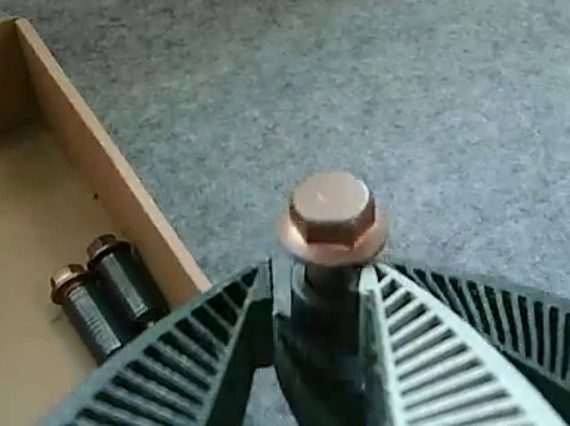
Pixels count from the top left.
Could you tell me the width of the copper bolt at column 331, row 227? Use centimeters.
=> Approximately 1.8cm
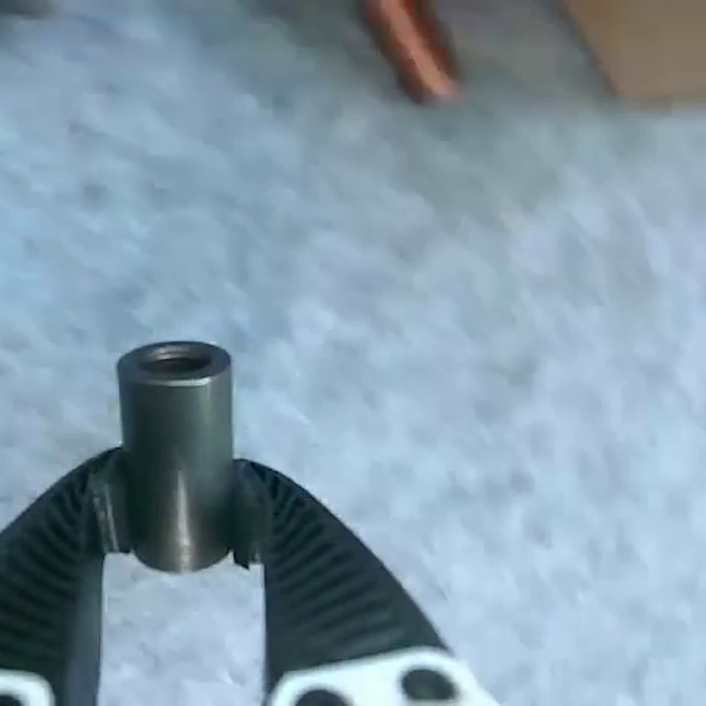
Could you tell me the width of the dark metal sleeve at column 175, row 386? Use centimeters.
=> Approximately 1.9cm
